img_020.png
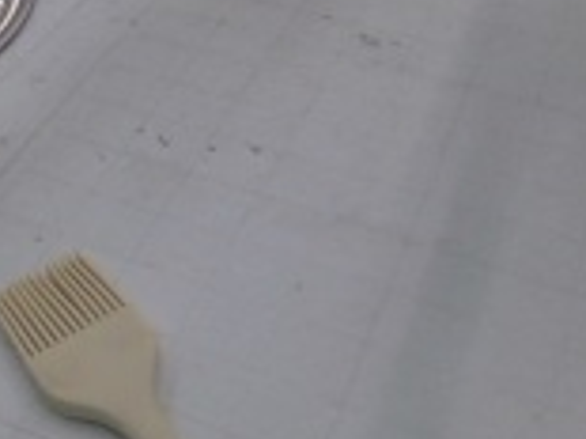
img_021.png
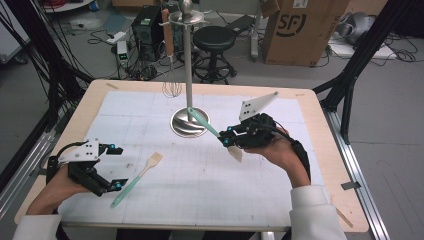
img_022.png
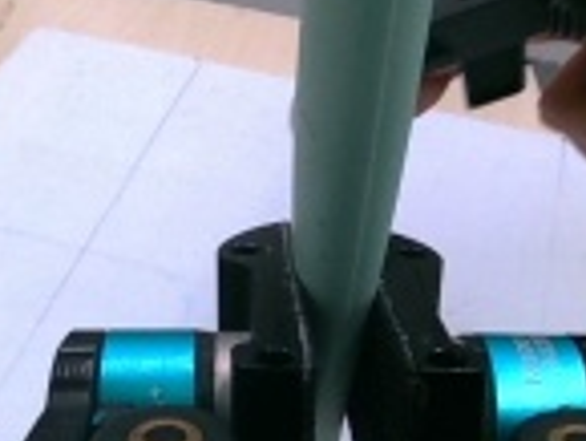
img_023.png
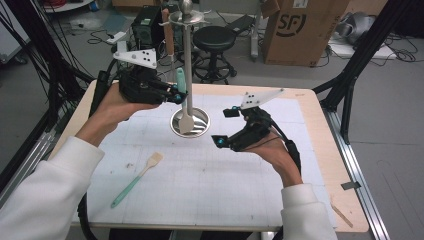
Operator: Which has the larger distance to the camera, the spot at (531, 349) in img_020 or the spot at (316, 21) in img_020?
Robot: The farther one is the spot at (316, 21) in img_020.
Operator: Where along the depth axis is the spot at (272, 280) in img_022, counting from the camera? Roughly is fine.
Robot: The spot at (272, 280) in img_022 sits about 98 mm away.
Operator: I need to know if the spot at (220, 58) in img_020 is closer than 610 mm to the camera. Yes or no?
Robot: Yes
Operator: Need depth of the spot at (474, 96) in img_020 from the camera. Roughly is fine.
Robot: I'd estimate 292 mm.
